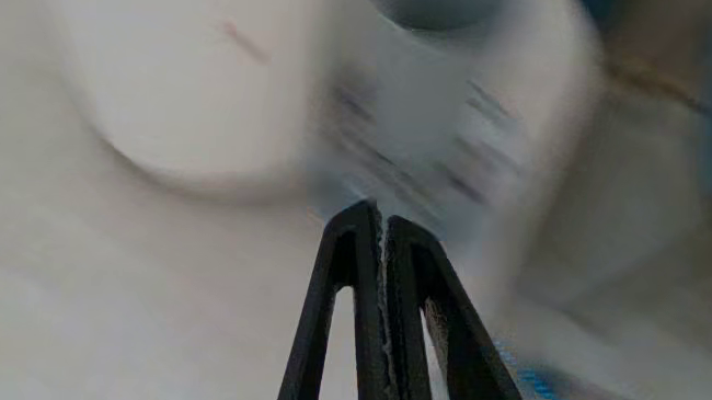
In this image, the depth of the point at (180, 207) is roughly 0.466 metres.
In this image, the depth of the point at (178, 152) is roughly 0.416 metres.
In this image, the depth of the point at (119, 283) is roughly 0.431 metres.
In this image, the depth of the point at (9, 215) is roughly 0.455 metres.
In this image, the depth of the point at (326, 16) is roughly 0.376 metres.
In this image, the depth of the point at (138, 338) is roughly 0.410 metres.
